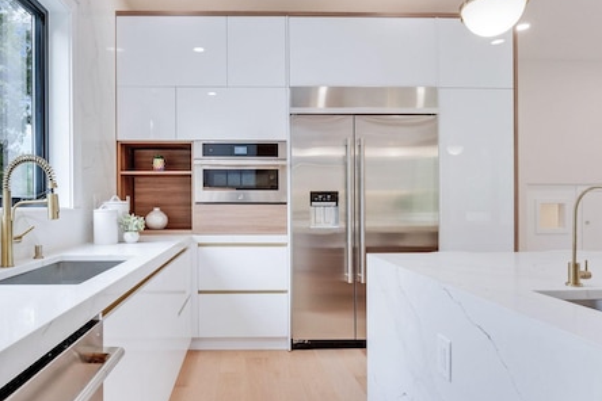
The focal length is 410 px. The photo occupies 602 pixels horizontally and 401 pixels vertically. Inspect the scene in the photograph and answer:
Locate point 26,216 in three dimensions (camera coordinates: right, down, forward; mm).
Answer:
(-1213, 68, 1664)

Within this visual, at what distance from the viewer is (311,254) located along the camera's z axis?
3.05 m

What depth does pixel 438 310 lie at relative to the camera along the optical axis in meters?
1.25

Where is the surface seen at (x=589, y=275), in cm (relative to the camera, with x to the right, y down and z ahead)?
(80, 21, 124)

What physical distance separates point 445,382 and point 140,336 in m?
1.02

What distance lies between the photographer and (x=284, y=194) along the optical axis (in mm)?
3127

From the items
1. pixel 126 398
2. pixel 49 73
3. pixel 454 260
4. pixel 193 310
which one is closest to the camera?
pixel 126 398

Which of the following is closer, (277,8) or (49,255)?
(49,255)

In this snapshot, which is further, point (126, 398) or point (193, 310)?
point (193, 310)

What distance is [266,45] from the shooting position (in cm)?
306

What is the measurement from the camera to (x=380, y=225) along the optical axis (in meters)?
3.11

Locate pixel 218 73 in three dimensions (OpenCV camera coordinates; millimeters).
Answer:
(-628, -954, 3013)

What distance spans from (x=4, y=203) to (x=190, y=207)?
1.90 m

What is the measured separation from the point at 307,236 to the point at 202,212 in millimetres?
818

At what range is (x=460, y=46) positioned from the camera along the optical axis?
10.7ft

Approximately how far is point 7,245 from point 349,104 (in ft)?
7.83

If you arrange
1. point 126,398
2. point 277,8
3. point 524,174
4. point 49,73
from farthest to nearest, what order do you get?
point 524,174
point 277,8
point 49,73
point 126,398

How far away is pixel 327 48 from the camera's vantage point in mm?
3106

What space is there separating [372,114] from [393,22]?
0.72 metres

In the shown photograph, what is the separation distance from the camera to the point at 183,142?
304cm

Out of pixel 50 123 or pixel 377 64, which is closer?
pixel 50 123

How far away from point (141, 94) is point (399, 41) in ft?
6.52

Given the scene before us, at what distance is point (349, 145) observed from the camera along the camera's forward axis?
10.1 ft
